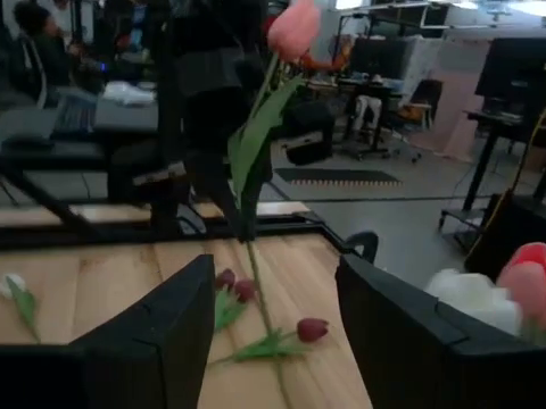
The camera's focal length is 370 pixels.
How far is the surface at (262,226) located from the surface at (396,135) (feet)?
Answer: ~15.7 feet
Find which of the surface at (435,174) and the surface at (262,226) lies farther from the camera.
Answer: the surface at (435,174)
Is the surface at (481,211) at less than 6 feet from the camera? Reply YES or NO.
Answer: NO
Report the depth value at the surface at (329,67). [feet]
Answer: ~17.3 feet
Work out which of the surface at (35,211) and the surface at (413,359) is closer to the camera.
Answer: the surface at (413,359)
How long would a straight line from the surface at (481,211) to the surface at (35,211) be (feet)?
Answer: ~10.6 feet
